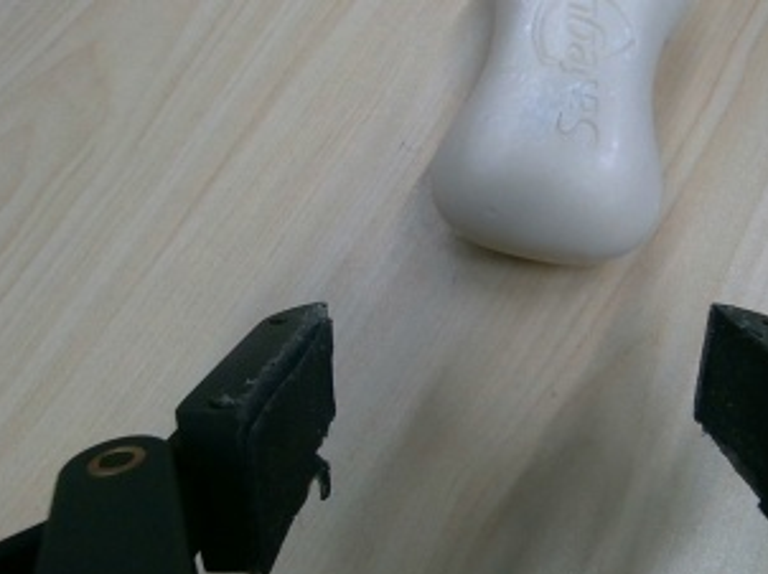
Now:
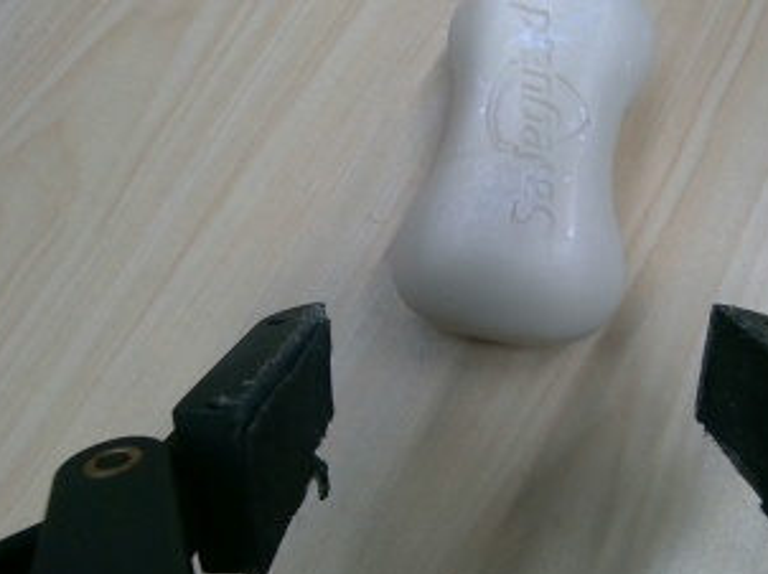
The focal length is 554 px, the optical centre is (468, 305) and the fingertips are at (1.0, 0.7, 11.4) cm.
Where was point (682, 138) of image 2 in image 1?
[716, 78]
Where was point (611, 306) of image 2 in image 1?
[650, 223]
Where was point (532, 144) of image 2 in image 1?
[577, 60]
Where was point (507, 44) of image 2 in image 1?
out of view
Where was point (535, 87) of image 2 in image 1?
[581, 7]
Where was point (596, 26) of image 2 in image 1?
out of view
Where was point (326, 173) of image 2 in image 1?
[361, 102]
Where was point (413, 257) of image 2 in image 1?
[455, 166]
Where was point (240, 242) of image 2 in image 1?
[273, 166]
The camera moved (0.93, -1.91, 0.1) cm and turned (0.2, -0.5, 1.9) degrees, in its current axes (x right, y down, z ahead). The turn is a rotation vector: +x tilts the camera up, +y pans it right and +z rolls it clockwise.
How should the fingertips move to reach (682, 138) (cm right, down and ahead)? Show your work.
In image 1: (716, 78)
Lens distortion: small
Corrected for the turn = (716, 78) rotated by (-0.2, 0.5, -1.9) degrees = (714, 71)
Parallax in y = 71 - 138 = -67 px
Pixels from centre = 71 - 305 = -234 px
Depth = (focal length * move down - pixels from centre * move ahead) / parallax = (554 * (-1.91) - (-234) * 0.1) / (-67) = (-1058.14 - (-23.4)) / (-67) = -1034.74 / (-67) = 15.4 cm
Right of the camera = (x - centre x) * depth / focal length = (682 - 468) * 15.4 / 554 = 5.9 cm
Down from the camera = (y - centre y) * depth / focal length = (138 - 305) * 15.4 / 554 = -4.6 cm
From the fingertips = (right, down, depth) - fingertips = (5.9, -4.6, 15.4) - (1.0, 0.7, 11.4) = (4.9, -5.3, 4.0) cm
Between the fingers? no
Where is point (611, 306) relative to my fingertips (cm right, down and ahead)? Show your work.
In image 1: (650, 223)
Lens distortion: small
Corrected for the turn = (650, 223) rotated by (-0.2, 0.5, -1.9) degrees = (652, 219)
Parallax in y = 219 - 306 = -87 px
Pixels from centre = 219 - 305 = -86 px
Depth = (focal length * move down - pixels from centre * move ahead) / parallax = (554 * (-1.91) - (-86) * 0.1) / (-87) = (-1058.14 - (-8.6)) / (-87) = -1049.54 / (-87) = 12.1 cm
Right of the camera = (x - centre x) * depth / focal length = (611 - 468) * 12.1 / 554 = 3.1 cm
Down from the camera = (y - centre y) * depth / focal length = (306 - 305) * 12.1 / 554 = 0.0 cm
From the fingertips = (right, down, depth) - fingertips = (3.1, 0.0, 12.1) - (1.0, 0.7, 11.4) = (2.1, -0.7, 0.7) cm
Between the fingers? maybe
